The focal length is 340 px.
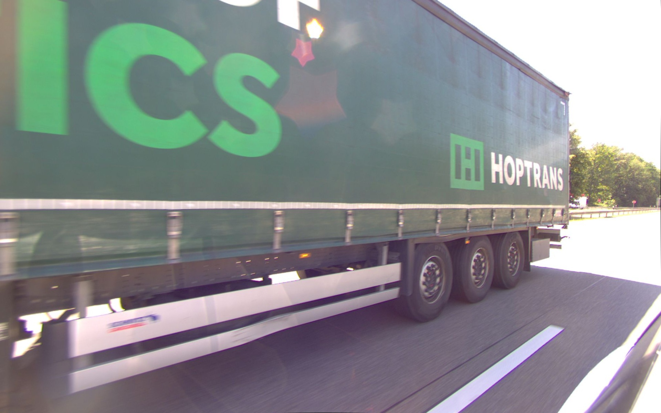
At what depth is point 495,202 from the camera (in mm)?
5266

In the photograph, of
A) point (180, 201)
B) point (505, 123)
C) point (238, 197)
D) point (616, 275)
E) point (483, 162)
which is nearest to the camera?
point (180, 201)

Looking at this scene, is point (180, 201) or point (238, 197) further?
point (238, 197)

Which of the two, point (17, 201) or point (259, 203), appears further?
point (259, 203)

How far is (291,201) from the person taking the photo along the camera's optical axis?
2.66m

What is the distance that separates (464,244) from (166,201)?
430cm

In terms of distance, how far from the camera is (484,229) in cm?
500

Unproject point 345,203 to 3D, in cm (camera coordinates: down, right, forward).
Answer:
(0, 17, 306)

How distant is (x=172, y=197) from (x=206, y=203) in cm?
21

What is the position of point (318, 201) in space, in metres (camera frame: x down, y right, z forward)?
(-0.01, -0.06, 2.84)

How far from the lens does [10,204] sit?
5.46 feet

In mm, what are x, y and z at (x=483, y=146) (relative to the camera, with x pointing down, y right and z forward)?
(-786, 2297, 4979)

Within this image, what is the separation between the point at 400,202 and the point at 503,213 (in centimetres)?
282

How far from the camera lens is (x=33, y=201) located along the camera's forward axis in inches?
67.8

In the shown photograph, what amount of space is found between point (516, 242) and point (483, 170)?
1989 millimetres

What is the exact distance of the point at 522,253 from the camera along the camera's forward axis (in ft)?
20.5

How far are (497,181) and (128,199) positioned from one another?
5.05 m

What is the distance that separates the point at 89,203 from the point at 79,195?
0.07 m

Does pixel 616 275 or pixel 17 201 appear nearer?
pixel 17 201

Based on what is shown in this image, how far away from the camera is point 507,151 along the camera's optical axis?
554 centimetres

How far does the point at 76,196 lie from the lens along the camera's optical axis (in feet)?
5.90

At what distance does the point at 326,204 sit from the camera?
2920 mm

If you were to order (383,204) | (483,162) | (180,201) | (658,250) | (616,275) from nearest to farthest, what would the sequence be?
1. (180,201)
2. (383,204)
3. (483,162)
4. (616,275)
5. (658,250)
